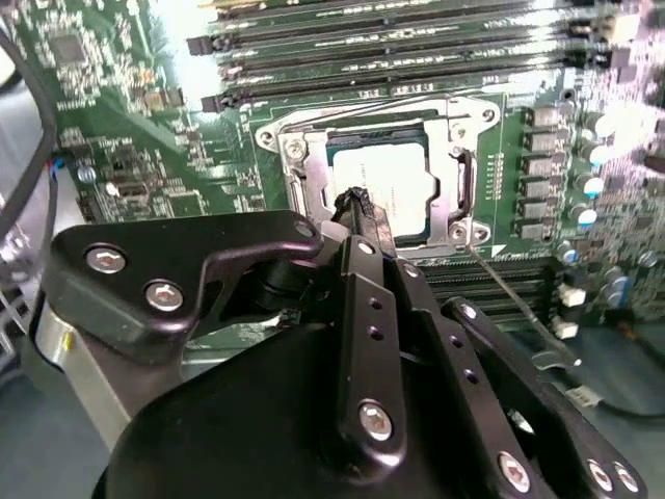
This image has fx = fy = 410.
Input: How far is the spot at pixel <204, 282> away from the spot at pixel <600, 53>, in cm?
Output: 15.9 centimeters
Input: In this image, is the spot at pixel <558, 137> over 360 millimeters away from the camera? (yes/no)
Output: no
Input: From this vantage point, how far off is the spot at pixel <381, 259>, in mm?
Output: 122 millimeters
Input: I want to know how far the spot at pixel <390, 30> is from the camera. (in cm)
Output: 15.6 centimeters
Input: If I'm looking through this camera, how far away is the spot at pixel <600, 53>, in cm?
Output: 14.7 centimeters
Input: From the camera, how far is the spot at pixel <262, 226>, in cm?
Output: 10.5 centimeters
